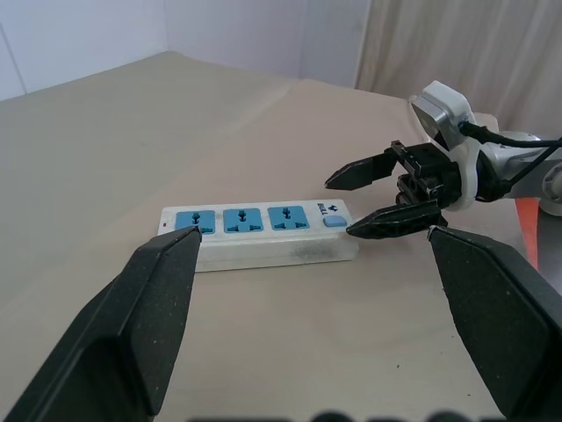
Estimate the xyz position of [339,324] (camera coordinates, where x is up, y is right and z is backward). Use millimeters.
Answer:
(-88, 45, -268)

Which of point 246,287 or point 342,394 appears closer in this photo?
point 342,394

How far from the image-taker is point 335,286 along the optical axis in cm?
30.1

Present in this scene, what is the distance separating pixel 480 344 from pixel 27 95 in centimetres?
82.1

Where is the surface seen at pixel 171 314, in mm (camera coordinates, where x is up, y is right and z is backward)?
(-23, -24, -77)

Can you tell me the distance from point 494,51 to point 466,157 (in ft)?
3.82

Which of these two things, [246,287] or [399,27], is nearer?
[246,287]

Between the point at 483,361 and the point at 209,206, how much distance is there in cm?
28.2

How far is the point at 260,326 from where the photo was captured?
0.26 meters

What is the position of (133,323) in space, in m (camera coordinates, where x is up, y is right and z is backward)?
(-0.020, -0.026, -0.060)

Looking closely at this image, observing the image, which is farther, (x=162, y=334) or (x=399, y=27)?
(x=399, y=27)

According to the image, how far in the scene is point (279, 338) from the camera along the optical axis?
0.26 m

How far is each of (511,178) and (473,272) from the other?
0.915ft

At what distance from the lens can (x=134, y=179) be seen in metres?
0.42

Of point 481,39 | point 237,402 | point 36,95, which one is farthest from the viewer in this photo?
point 481,39

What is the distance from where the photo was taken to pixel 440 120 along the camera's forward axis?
0.905ft

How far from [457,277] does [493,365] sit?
0.071ft

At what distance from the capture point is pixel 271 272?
30.9 cm

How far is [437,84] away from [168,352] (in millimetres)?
302

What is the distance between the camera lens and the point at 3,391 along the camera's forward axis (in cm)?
21.6

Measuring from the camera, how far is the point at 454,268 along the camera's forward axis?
0.290 feet

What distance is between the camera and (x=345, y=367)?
238mm

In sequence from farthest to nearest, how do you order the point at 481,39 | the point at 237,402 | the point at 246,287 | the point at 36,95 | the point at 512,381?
the point at 481,39 → the point at 36,95 → the point at 246,287 → the point at 237,402 → the point at 512,381
